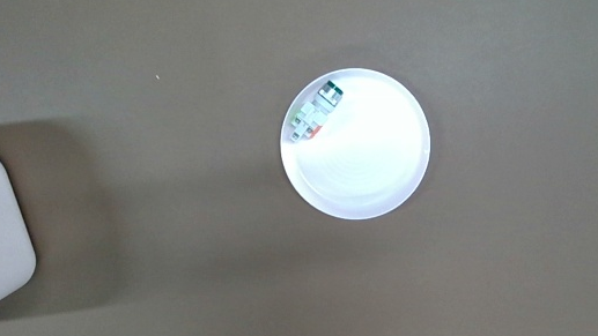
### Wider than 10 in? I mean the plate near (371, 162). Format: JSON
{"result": false}

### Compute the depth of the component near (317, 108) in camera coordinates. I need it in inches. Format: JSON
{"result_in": 20.7}

